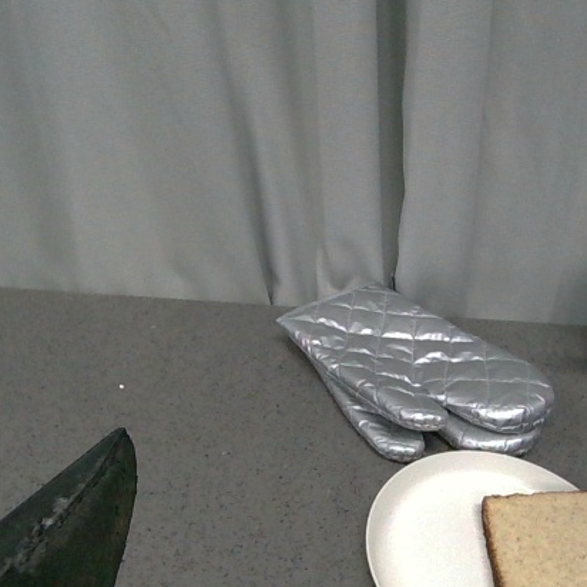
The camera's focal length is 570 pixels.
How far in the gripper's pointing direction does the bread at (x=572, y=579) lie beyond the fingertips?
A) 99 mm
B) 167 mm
B) 167 mm
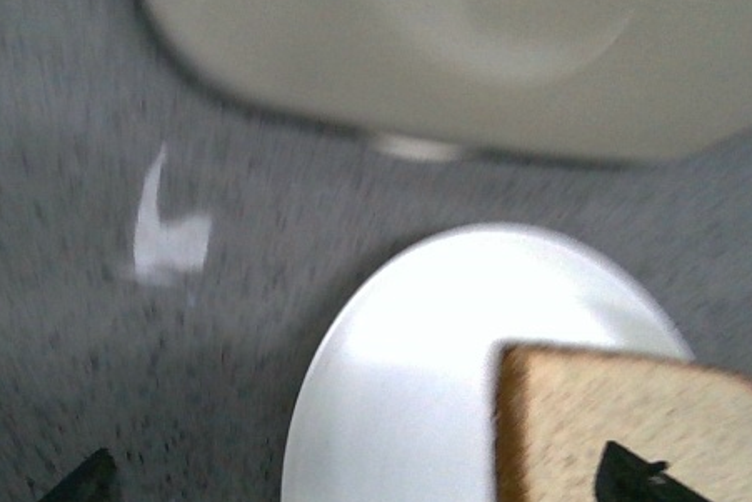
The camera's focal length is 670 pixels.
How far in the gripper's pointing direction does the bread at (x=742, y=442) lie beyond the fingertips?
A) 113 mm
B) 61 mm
A) 113 mm
